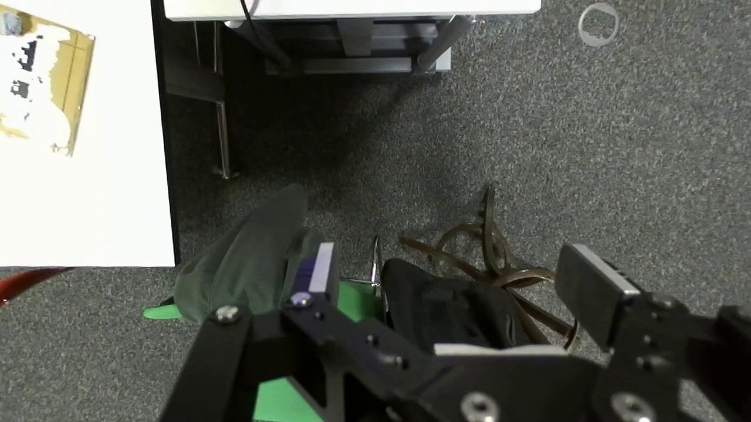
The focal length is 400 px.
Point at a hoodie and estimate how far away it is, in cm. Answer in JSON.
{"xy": [253, 263], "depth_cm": 74.6}
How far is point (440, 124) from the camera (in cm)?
142.0
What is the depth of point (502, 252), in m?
1.459
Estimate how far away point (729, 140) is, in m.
1.451
